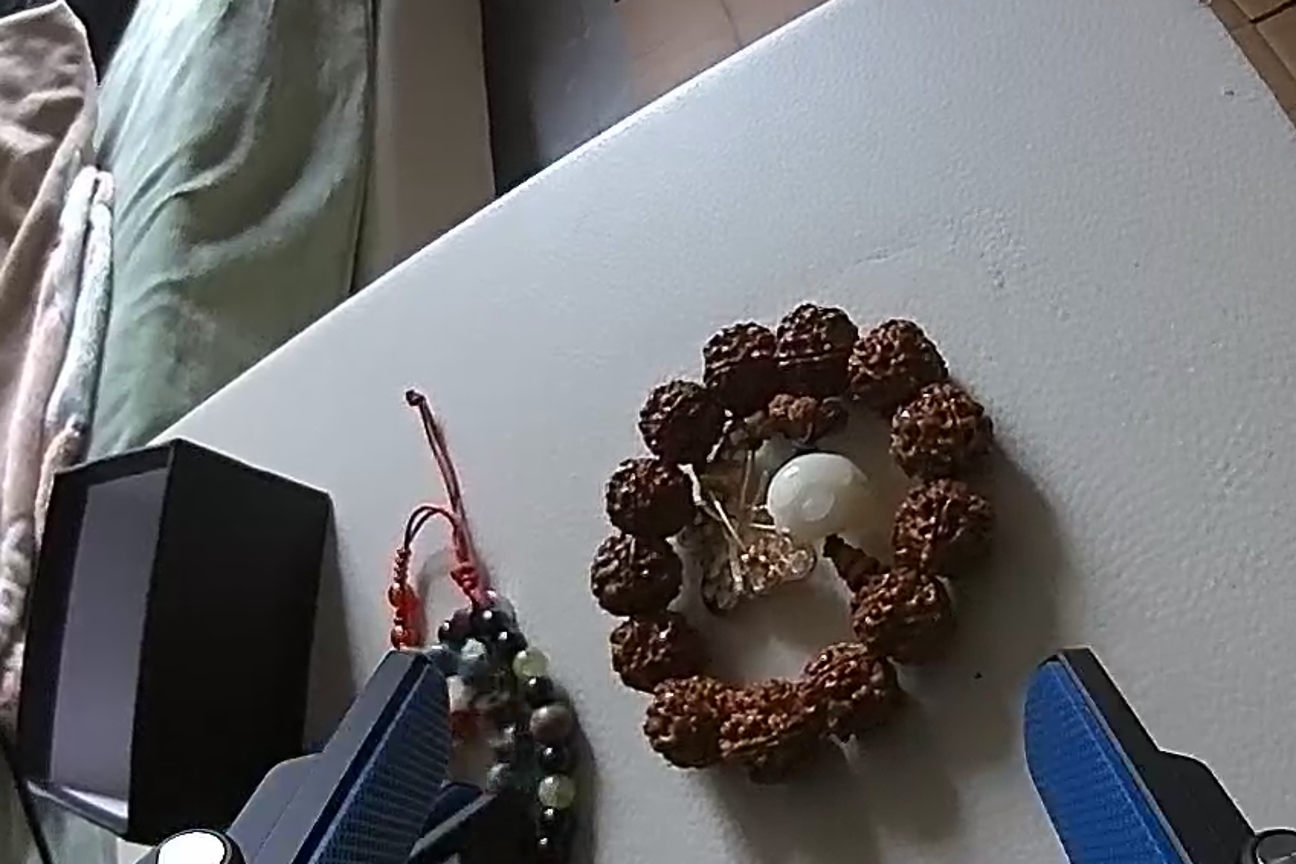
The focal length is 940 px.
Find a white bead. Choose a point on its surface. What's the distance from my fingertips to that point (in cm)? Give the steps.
Where the fingertips would meet: at (738, 682), depth ≈ 12.9 cm
White bead: at (814, 499), depth ≈ 17.4 cm
Forward = object depth - fingertip depth = 17.4 - 12.9 = 4.5 cm
Right of the fingertips ≈ 1.4 cm
Down from the fingertips ≈ -2.2 cm
Straight-line distance = √(forward² + right² + down²) = √(4.5² + 1.4² + (-2.2)²) = 5.2 cm
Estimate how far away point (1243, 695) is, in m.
0.14
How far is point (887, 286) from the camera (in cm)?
20.3
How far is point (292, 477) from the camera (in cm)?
29.7
